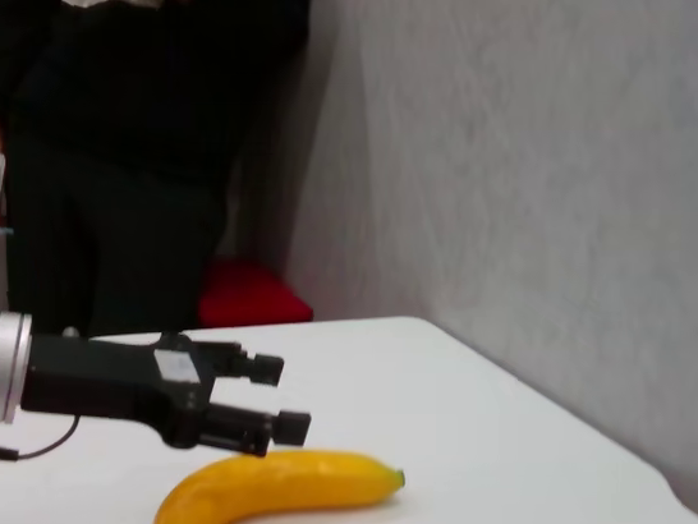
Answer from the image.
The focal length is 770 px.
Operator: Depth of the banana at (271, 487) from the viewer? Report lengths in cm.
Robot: I'd estimate 54.7 centimetres.
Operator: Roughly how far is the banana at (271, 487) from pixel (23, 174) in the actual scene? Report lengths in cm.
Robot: That's roughly 96.2 centimetres.
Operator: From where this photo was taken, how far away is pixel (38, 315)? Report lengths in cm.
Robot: Roughly 138.3 centimetres from the viewpoint.
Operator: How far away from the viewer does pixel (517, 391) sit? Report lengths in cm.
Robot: About 80.3 centimetres from the camera.
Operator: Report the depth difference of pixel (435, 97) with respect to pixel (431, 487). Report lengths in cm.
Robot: Pixel (435, 97) sits 34.1 centimetres further back.
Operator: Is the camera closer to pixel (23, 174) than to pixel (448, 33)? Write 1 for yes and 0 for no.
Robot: 0
